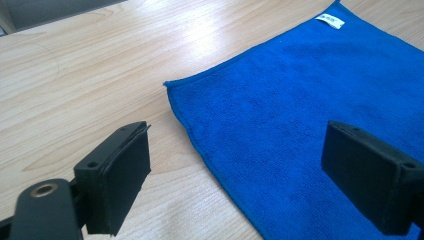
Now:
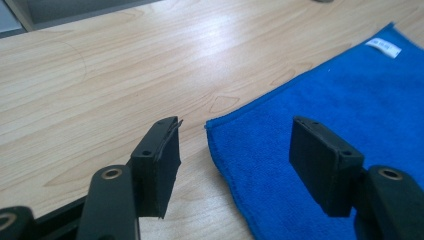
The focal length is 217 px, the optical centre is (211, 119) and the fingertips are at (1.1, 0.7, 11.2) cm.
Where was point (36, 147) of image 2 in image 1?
[14, 139]
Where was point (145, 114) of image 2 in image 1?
[113, 104]
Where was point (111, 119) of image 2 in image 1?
[82, 110]
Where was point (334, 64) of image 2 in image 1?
[285, 36]
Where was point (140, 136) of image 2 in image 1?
[109, 123]
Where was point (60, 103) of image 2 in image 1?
[35, 99]
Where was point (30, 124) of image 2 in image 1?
[7, 119]
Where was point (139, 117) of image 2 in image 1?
[108, 107]
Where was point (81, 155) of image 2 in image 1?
[55, 143]
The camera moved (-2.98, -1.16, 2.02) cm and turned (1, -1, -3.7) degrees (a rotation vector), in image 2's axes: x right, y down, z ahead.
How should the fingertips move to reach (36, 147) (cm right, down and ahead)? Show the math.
In image 1: (14, 139)
Lens distortion: small
With the camera's turn undone = (14, 139) rotated by (-1, 1, 3.7) degrees = (20, 130)
Shift in y = 130 - 147 = -17 px
Pixels from centre = 130 - 119 = 11 px
Depth = (focal length * move down - pixels from centre * move ahead) / shift = (217 * (-1.16) - 11 * 2.02) / (-17) = (-251.72 - 22.22) / (-17) = -273.94 / (-17) = 16.1 cm
Right of the camera = (x - centre x) * depth / focal length = (36 - 211) * 16.1 / 217 = -13.0 cm
Down from the camera = (y - centre y) * depth / focal length = (147 - 119) * 16.1 / 217 = 2.1 cm
Offset = (right, down, depth) - fingertips = (-13.0, 2.1, 16.1) - (1.1, 0.7, 11.2) = (-14.1, 1.4, 4.9) cm
Between the fingers? no
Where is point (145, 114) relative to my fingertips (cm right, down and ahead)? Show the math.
In image 1: (113, 104)
Lens distortion: small
With the camera's turn undone = (113, 104) rotated by (-1, 1, 3.7) degrees = (119, 102)
Shift in x = 119 - 145 = -26 px
Pixels from centre = 119 - 211 = -92 px
Depth = (focal length * move right - pixels from centre * move ahead) / shift = (217 * (-2.98) - (-92) * 2.02) / (-26) = (-646.66 - (-185.84)) / (-26) = -460.82 / (-26) = 17.7 cm
Right of the camera = (x - centre x) * depth / focal length = (145 - 211) * 17.7 / 217 = -5.4 cm
Down from the camera = (y - centre y) * depth / focal length = (114 - 119) * 17.7 / 217 = -0.4 cm
Offset = (right, down, depth) - fingertips = (-5.4, -0.4, 17.7) - (1.1, 0.7, 11.2) = (-6.5, -1.1, 6.5) cm
Between the fingers? no
